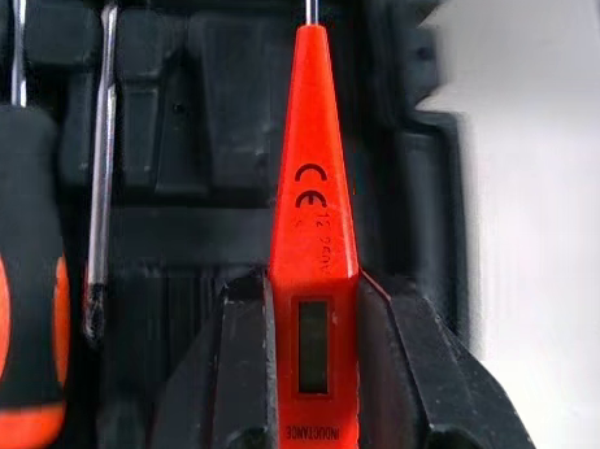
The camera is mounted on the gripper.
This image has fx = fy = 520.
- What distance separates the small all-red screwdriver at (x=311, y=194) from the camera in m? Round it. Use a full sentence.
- The z-distance from the camera to the small all-red screwdriver at (x=311, y=194) is 0.09 m.
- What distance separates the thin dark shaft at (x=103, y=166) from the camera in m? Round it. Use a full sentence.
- The z-distance from the camera to the thin dark shaft at (x=103, y=166) is 0.13 m.
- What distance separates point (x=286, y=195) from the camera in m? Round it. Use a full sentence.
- The z-distance from the camera to point (x=286, y=195) is 0.09 m.
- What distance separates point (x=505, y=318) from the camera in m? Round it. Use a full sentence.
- The z-distance from the camera to point (x=505, y=318) is 0.17 m.
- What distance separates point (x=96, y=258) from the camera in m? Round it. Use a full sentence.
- The z-distance from the camera to point (x=96, y=258) is 0.13 m.
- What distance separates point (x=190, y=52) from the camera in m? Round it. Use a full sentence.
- The z-distance from the camera to point (x=190, y=52) is 0.15 m.
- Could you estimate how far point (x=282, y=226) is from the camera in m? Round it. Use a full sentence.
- Along the camera's viewing axis, point (x=282, y=226) is 0.09 m out.
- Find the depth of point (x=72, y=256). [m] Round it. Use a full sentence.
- The depth of point (x=72, y=256) is 0.13 m.
